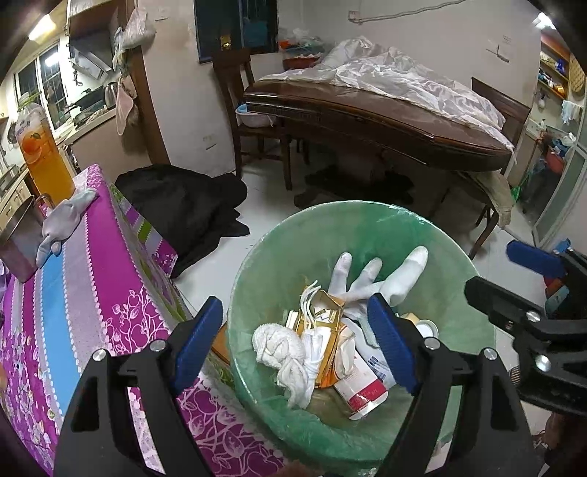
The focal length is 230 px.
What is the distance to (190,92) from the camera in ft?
3.421

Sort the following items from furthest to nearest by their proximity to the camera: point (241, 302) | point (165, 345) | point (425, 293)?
point (425, 293) > point (241, 302) > point (165, 345)

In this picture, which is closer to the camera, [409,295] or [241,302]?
[241,302]

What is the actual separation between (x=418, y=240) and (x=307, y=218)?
12.8 cm

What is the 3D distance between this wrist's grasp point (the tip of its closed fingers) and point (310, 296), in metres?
0.108

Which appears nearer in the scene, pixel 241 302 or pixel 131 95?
pixel 241 302

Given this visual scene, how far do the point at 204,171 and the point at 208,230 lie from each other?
0.576 m

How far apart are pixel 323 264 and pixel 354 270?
0.045 m

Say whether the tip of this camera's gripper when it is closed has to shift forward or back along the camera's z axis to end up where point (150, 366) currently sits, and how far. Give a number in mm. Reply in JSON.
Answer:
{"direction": "back", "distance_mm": 74}

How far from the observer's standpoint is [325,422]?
0.187 m

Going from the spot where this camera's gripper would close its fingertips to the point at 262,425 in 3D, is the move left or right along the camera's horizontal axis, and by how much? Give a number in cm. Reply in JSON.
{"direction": "left", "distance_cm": 2.1}

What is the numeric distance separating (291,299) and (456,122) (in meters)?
0.672

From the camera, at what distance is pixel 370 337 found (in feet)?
0.768

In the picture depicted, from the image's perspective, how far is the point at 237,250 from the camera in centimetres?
115.4

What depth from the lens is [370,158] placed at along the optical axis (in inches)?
23.94

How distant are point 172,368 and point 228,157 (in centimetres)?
171.9

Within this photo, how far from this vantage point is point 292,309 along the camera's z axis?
26.1 centimetres

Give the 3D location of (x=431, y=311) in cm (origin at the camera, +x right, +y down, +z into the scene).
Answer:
(16.7, 8.5, 23.2)

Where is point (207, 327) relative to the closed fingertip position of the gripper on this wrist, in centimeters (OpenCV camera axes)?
(-4.1, 0.5, -3.6)

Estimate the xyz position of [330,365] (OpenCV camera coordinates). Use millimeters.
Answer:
(35, 127, 206)

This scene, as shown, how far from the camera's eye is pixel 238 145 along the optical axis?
4.533ft

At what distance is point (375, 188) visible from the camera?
1.102 meters

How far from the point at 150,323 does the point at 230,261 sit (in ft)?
3.224

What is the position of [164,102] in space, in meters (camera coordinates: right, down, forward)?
(-0.764, -0.812, 0.947)

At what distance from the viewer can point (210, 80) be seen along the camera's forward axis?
108.9cm

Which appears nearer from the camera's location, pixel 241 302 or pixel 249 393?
pixel 249 393

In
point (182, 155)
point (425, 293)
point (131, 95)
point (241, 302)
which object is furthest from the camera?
point (182, 155)
